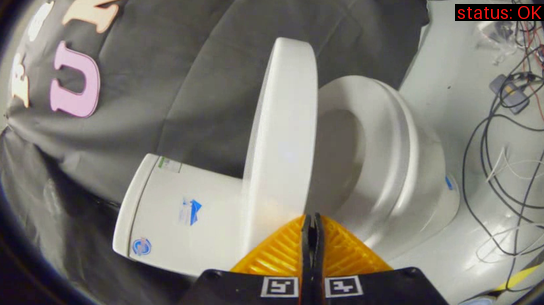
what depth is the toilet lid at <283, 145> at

137 mm

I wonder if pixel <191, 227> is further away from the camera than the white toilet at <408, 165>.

Yep

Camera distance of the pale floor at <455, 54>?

424 mm

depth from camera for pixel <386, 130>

198 mm

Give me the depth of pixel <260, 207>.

138 mm

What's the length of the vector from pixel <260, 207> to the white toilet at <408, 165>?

139 mm

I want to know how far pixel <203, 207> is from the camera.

487 mm

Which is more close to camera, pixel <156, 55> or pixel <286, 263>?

Pixel <286, 263>

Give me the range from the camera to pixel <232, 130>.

710 mm

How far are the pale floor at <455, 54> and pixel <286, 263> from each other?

766 mm

